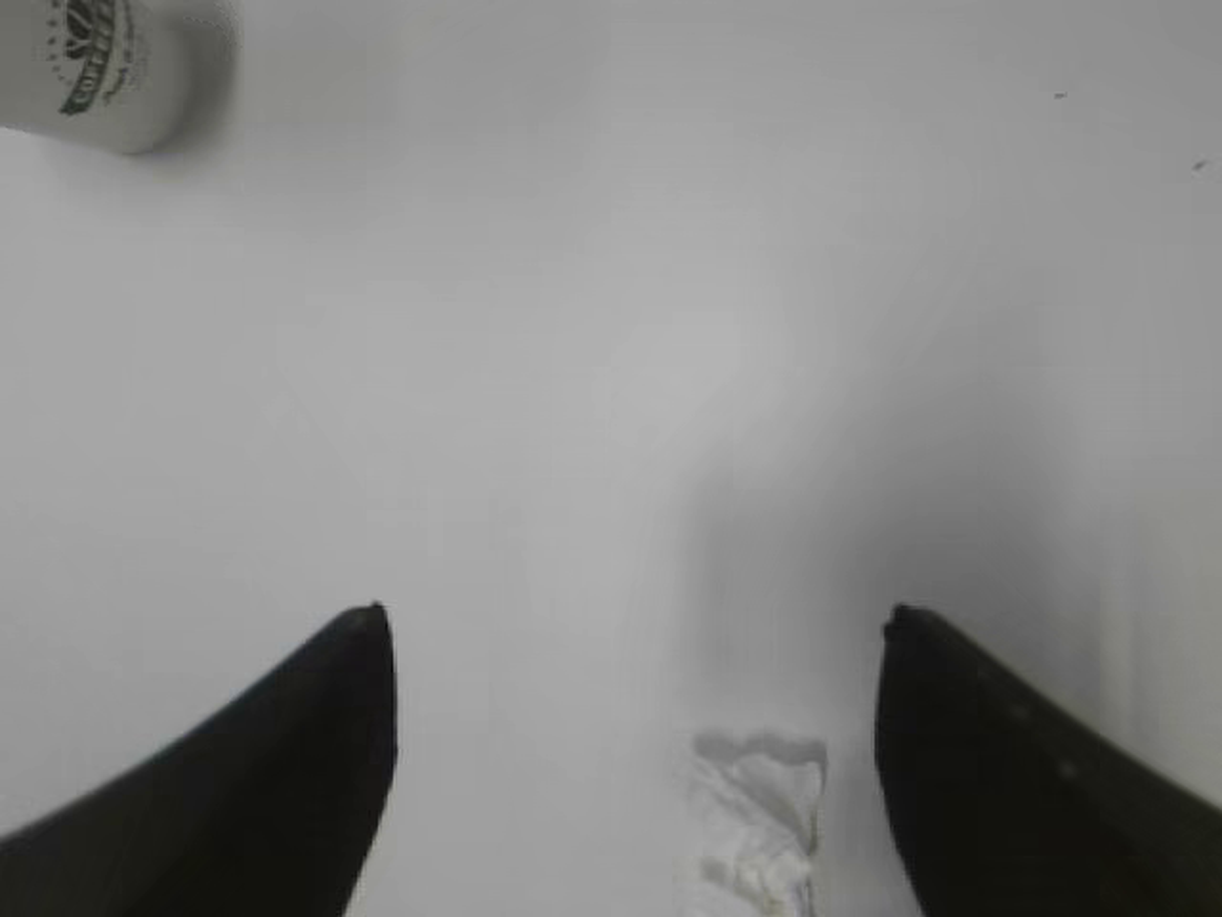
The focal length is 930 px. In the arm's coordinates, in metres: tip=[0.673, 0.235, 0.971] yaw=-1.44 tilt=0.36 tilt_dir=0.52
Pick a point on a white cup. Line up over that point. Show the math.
White cup: pixel (105, 67)
Going straight down, the gripper lands at: (709, 507)
Offset right in the image: about -0.217 m
Offset up in the image: about 0.155 m
Image right, in the arm's axes = (cos(yaw), sin(yaw)) = (cos(-1.44), sin(-1.44)) = (0.130, -0.991)
Image up, in the arm's axes = (-sin(yaw), cos(yaw)) = (0.991, 0.130)
Move = offset right * image right + offset up * image up = -0.217 * (0.130, -0.991) + 0.155 * (0.991, 0.130) = (0.125, 0.235) m
Target = tip + move = (0.673, 0.235) + (0.125, 0.235) = (0.798, 0.470) m
Distance to move = sqrt(0.125^2 + 0.235^2) = 0.266 m
Already lined up (within 0.02 m)? 0.266 >= 0.02, so no
